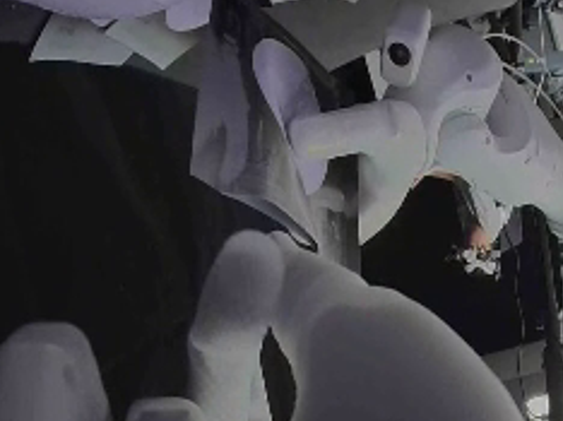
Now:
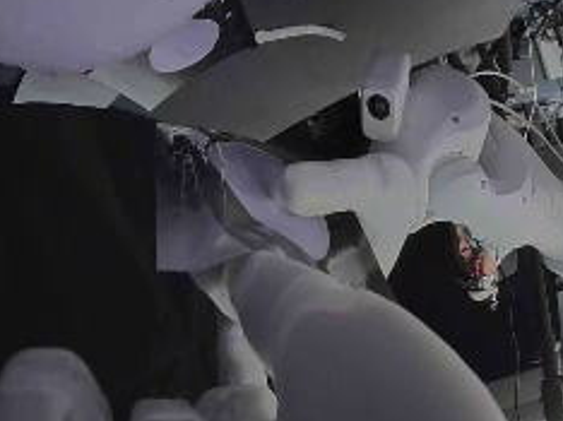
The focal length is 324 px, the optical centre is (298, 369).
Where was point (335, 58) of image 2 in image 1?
[346, 21]
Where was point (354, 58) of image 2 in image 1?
[365, 23]
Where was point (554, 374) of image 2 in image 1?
[556, 341]
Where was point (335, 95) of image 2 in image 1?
[343, 57]
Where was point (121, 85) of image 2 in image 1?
[136, 43]
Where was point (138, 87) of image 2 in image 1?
[153, 46]
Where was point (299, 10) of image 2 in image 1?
out of view
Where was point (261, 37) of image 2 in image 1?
out of view
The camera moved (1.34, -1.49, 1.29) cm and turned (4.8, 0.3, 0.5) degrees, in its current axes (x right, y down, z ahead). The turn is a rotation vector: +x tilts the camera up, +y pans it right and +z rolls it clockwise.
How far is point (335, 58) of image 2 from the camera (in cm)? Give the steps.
Same point in image 1: (346, 21)
Lens distortion: too large to triangulate
Depth ≈ 43.7 cm
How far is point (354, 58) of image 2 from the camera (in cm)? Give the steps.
Same point in image 1: (365, 23)
Lens distortion: too large to triangulate
Depth ≈ 45.2 cm
